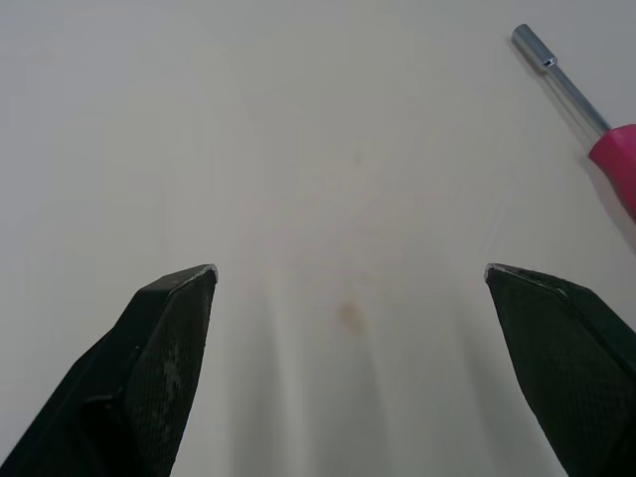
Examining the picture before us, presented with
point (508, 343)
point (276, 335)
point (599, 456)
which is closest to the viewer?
point (599, 456)

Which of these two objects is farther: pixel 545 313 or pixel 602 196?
pixel 602 196

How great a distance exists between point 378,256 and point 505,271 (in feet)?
0.235

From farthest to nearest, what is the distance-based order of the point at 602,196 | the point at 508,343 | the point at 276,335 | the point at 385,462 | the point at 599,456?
the point at 602,196 → the point at 276,335 → the point at 385,462 → the point at 508,343 → the point at 599,456

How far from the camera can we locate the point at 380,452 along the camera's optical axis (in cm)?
12.7

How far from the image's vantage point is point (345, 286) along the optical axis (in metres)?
0.157

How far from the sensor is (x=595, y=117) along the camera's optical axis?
194 millimetres

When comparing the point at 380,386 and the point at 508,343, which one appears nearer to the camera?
the point at 508,343

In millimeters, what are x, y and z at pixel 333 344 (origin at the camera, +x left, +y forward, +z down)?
(-5, 146, 39)

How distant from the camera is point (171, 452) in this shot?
6.9 cm

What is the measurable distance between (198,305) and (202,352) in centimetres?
1.2

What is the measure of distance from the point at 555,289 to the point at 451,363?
0.070 m

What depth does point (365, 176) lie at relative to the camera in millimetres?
183

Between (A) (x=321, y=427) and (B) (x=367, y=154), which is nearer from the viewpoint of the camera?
(A) (x=321, y=427)

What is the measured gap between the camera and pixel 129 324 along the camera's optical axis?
0.065 m

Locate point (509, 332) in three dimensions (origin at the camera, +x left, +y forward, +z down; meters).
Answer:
(-0.044, 0.091, 0.022)

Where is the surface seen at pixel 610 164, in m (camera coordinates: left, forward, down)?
(-0.133, 0.177, -0.035)

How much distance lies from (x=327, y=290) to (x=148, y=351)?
9.9 centimetres

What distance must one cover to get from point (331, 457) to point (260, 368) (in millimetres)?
38

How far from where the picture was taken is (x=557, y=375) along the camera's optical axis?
0.237 feet

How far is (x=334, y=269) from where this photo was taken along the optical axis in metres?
0.160

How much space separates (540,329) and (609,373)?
0.018 meters

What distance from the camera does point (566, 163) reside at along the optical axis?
0.618 feet
